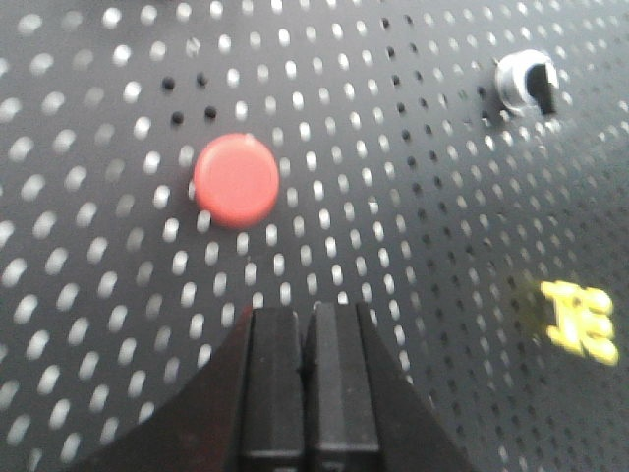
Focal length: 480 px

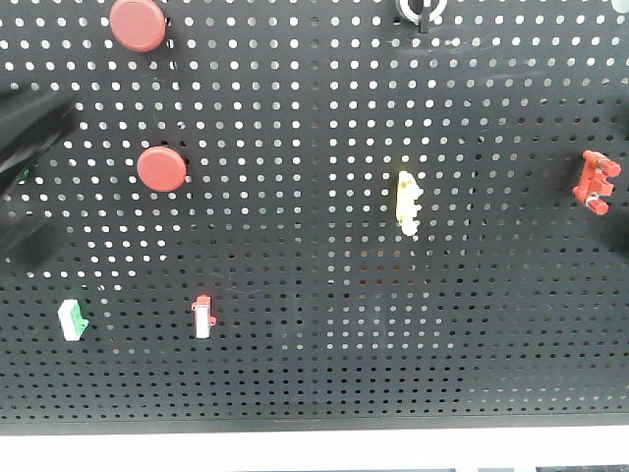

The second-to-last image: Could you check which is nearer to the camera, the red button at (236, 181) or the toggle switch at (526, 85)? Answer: the red button
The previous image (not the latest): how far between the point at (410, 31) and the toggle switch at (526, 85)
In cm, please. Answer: 8.6 centimetres
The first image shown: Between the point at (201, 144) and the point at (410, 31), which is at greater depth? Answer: the point at (410, 31)
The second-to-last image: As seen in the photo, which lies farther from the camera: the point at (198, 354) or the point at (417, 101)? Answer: the point at (417, 101)
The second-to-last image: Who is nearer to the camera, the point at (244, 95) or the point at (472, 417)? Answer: the point at (244, 95)
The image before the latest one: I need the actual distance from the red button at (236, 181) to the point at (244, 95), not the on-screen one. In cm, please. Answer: 4.8 centimetres
